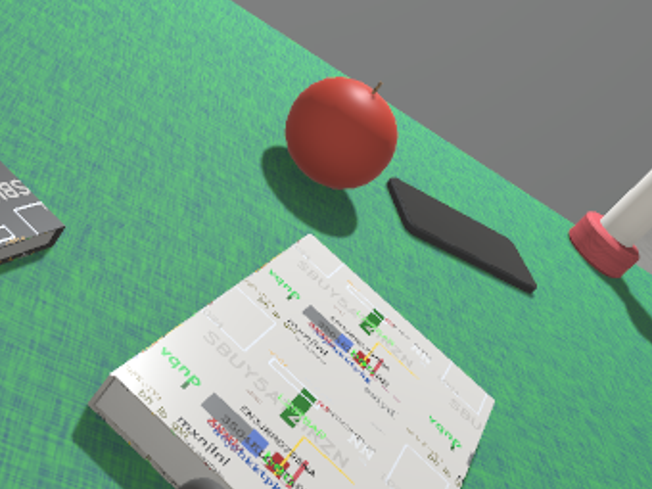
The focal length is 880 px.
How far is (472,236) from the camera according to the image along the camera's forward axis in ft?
2.477

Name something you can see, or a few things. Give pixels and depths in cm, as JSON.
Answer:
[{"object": "phone", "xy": [459, 234], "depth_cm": 73.8}]

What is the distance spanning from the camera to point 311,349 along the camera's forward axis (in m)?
0.443

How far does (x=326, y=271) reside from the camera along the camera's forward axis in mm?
516

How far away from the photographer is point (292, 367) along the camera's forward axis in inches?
16.57

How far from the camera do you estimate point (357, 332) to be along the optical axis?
1.590 ft

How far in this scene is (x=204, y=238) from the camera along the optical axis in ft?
1.635

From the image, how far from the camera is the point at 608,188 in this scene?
4.035ft

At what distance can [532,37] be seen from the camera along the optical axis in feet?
3.599
